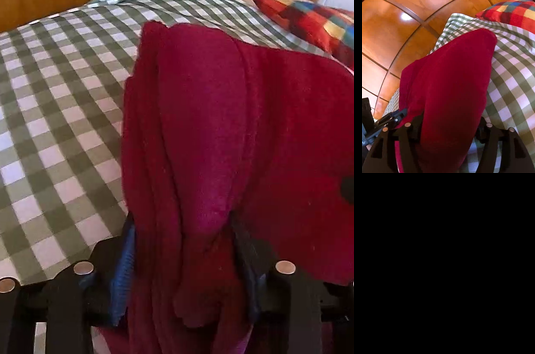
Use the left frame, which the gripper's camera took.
<question>Distance of pixel (68, 81) relative to pixel (30, 240), in millimeters? A rough figure will do. Digits only.</question>
<answer>137</answer>
<question>Distance of pixel (211, 14) relative to pixel (58, 244), in millimeters? A rough figure will do. Digits only.</question>
<answer>364</answer>
<question>Distance of pixel (182, 90) relative to pixel (57, 61), in millimeters? A rough figure will do. Digits only.</question>
<answer>160</answer>
<question>What is the depth value of pixel (68, 81), in millimeters? A rough figure will do. Digits only.</question>
<answer>202</answer>
